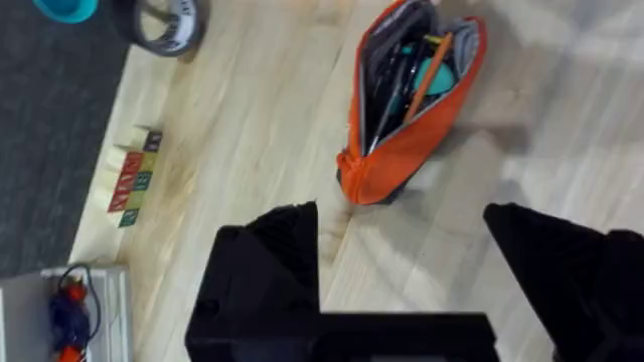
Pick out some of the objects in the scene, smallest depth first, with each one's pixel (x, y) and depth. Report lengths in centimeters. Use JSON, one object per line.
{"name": "orange pencil case", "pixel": [366, 174], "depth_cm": 36.7}
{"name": "orange pencil", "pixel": [445, 44], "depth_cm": 39.0}
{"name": "black pen", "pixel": [397, 81], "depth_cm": 40.7}
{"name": "roll of tape", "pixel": [184, 28], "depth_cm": 49.3}
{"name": "colorful letter block", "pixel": [134, 160], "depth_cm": 50.4}
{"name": "colorful letter block", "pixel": [126, 181], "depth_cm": 50.6}
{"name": "colorful letter block", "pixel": [119, 201], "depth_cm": 51.0}
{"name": "colorful letter block", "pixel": [152, 143], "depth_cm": 52.7}
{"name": "colorful letter block", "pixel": [148, 163], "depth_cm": 53.0}
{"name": "colorful letter block", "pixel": [143, 179], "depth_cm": 53.4}
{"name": "colorful letter block", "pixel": [136, 198], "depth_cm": 53.7}
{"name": "colorful letter block", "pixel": [129, 217], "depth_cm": 54.3}

